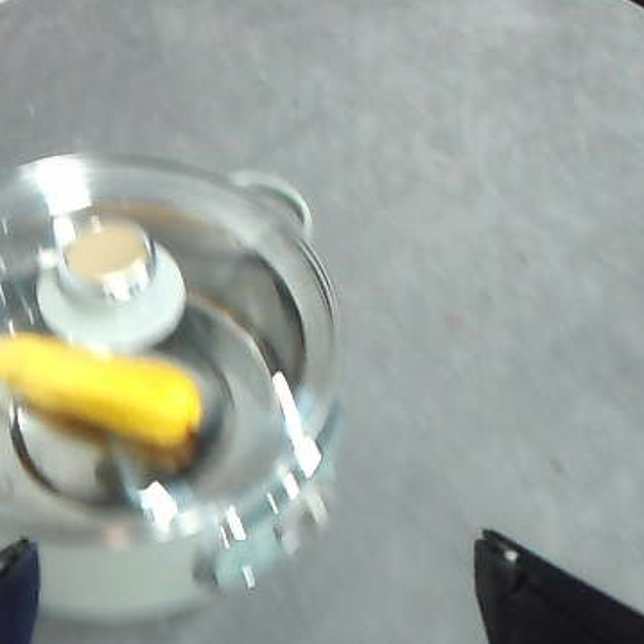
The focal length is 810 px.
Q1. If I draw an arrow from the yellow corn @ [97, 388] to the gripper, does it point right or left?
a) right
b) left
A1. a)

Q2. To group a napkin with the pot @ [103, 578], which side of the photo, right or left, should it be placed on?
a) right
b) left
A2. b)

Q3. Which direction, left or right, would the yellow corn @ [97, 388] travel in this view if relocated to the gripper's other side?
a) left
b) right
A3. b)

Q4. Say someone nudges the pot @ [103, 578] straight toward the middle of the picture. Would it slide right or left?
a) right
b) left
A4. a)

